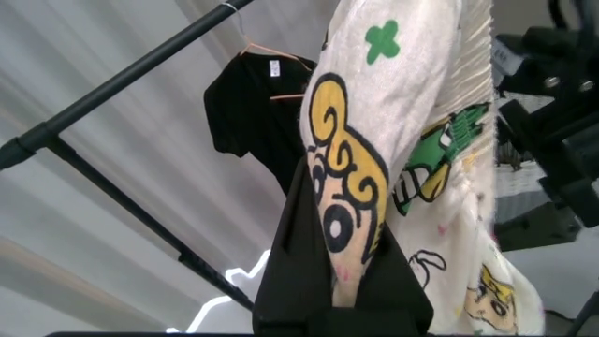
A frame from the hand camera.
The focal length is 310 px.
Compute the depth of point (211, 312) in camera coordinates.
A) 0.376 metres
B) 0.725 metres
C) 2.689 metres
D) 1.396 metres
D
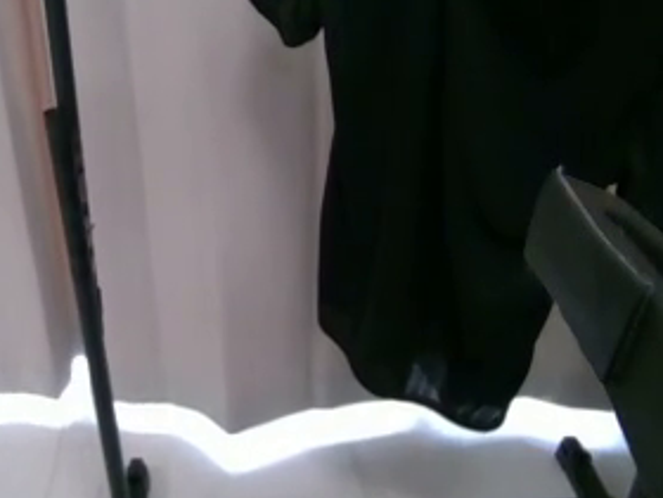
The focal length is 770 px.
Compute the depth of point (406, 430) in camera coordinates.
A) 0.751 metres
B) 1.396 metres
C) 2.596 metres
B
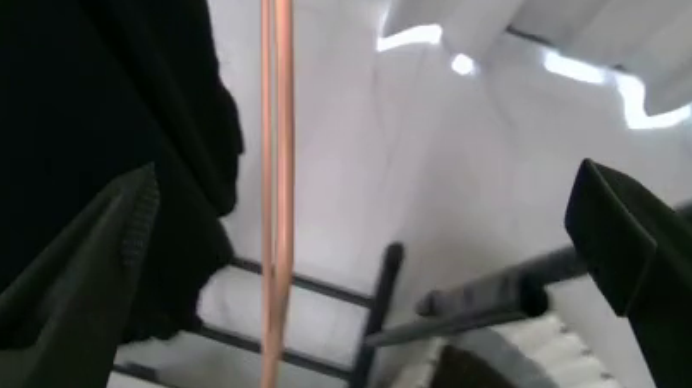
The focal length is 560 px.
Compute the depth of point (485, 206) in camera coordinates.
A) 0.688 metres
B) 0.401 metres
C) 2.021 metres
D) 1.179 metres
D
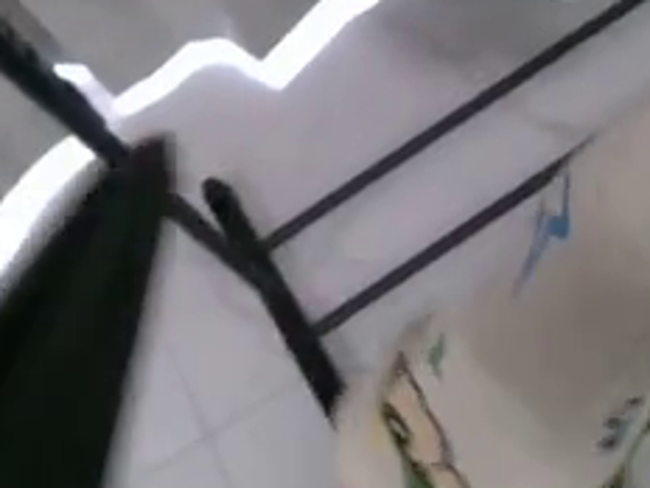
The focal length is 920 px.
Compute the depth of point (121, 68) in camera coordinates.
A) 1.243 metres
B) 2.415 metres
A
